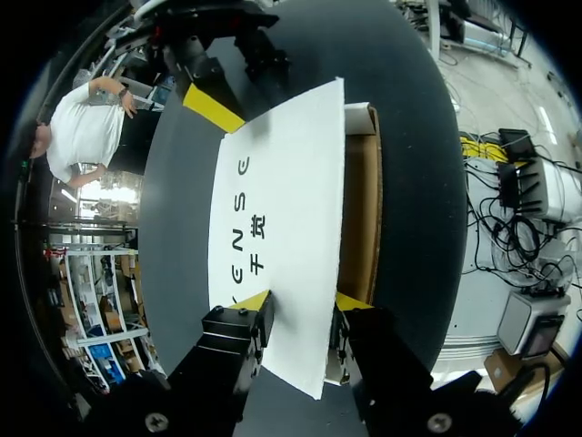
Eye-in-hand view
Query: Is the spot at [144, 199] further back in the scene than the spot at [287, 251]? Return a boolean.
Result: True
Query: Find the distance between the dark tabletop at [409, 182] and the camera. [cm]
Result: Approximately 13.1 cm
Query: whether the spot at [171, 288] is farther from the viewer than the spot at [418, 309]
Return a boolean.
Result: True
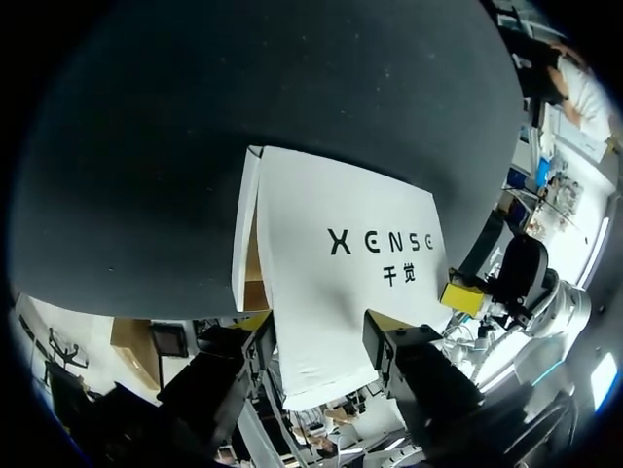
Query: Is the spot at [441, 296] further back in the scene than the spot at [313, 183]? Return a boolean.
Result: True
Query: Find the distance between the spot at [373, 396] and the camera. [cm]
Result: Approximately 387.4 cm
Query: whether the spot at [171, 303] is farther from the viewer than the lid at [341, 253]
Return a boolean.
Result: True
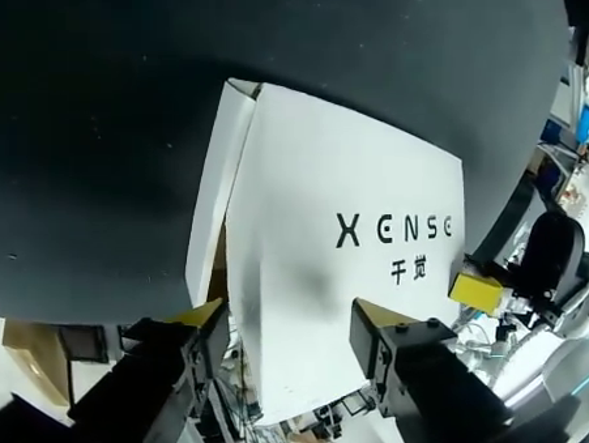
Query: Is the printed lid at [344, 186] further back in the scene than the spot at [197, 286]? Return a boolean.
Result: False
Query: Find the distance between the spot at [256, 63] and the camera. [cm]
Result: Approximately 12.7 cm
Query: whether the spot at [376, 212] is farther from the viewer than the spot at [493, 67]
Return a boolean.
Result: False
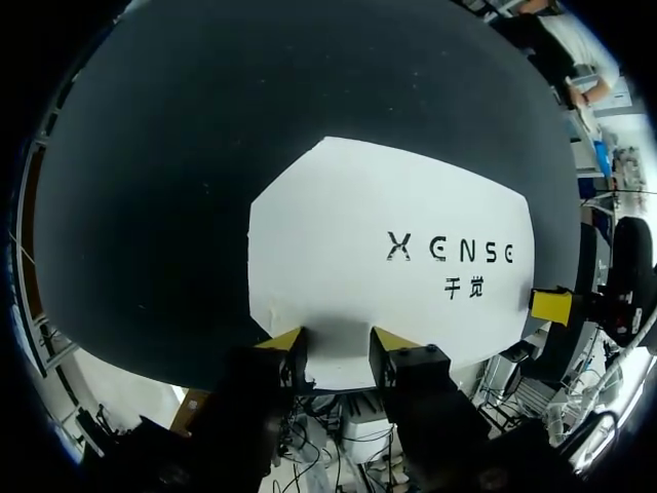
Query: Is the spot at [371, 106] further back in the scene than the spot at [469, 139]? Return a boolean.
Result: False
Query: Find the distance between the box at [390, 258] and the camera. [cm]
Result: Approximately 12.7 cm
Query: whether the spot at [238, 185] is farther from the viewer than the spot at [450, 172]
Return a boolean.
Result: False
